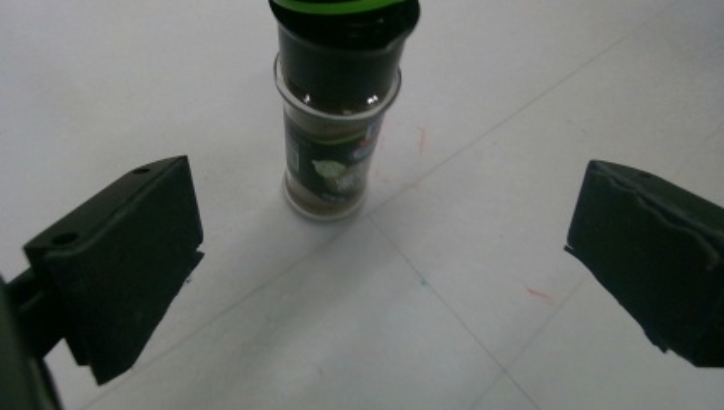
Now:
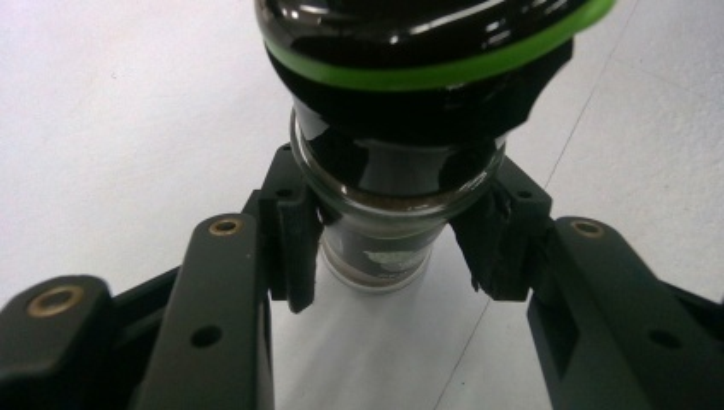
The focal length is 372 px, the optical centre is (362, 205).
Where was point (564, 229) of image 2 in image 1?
on the gripper
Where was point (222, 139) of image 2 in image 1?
out of view
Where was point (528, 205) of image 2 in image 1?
on the gripper
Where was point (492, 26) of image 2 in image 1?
moved
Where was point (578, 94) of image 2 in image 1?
[619, 34]
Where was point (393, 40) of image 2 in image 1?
moved
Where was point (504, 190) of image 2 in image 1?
on the gripper
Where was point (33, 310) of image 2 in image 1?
on the gripper
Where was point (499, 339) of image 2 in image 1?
[547, 107]
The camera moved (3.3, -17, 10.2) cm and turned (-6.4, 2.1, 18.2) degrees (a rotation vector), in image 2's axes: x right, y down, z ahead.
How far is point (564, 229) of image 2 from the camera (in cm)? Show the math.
Match in image 1: it moves with the camera, so can't triangulate
Depth ≈ 5.3 cm
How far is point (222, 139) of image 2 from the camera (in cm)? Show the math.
Match in image 1: out of view, so can't triangulate
Depth ≈ 16.2 cm
